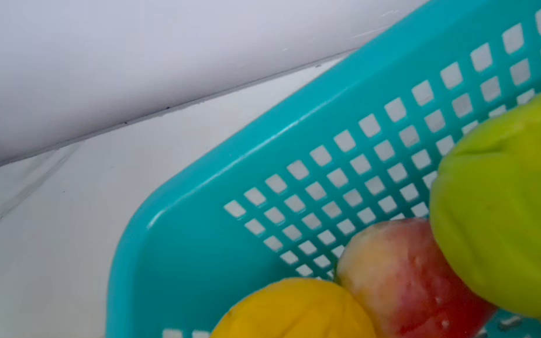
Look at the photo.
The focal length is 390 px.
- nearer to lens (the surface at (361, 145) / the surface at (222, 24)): The surface at (361, 145).
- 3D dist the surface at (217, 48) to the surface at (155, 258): 217 millimeters.
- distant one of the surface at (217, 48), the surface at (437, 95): The surface at (217, 48).
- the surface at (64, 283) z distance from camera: 379 millimeters.
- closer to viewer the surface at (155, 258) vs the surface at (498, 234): The surface at (498, 234).
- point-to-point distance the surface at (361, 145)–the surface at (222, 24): 205 millimeters.
